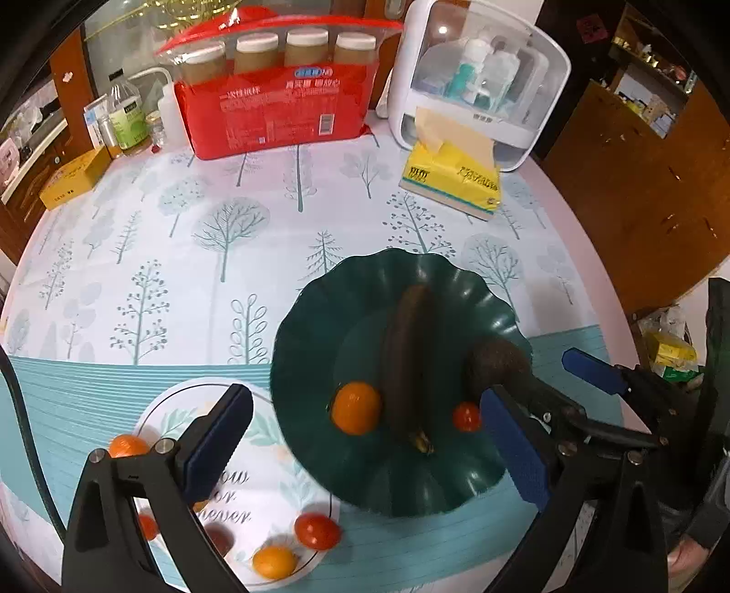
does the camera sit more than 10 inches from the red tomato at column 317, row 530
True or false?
false
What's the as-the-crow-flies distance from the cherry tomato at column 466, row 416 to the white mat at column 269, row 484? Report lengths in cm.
17.1 centimeters
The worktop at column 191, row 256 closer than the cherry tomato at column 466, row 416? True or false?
false
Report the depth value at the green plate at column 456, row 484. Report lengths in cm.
18.8 centimeters
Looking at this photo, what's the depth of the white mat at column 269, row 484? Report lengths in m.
0.186 meters
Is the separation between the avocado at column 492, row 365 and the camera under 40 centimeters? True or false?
true
